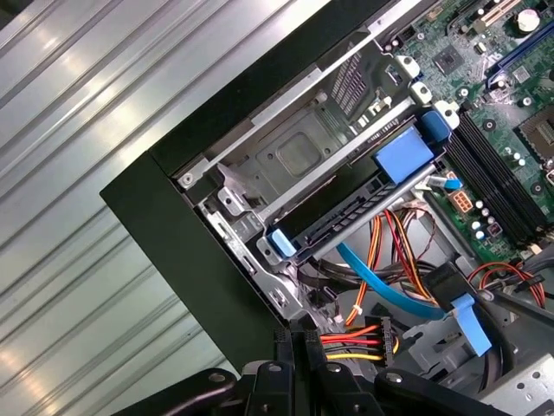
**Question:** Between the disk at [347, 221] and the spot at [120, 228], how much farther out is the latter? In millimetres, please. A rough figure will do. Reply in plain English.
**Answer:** The distance from the camera to the spot at [120, 228] exceeds that to the disk at [347, 221] by 162mm.

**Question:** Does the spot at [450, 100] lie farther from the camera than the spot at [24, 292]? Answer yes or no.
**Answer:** no

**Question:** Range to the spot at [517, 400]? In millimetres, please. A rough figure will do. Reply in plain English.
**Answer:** The spot at [517, 400] is at a depth of 185mm.

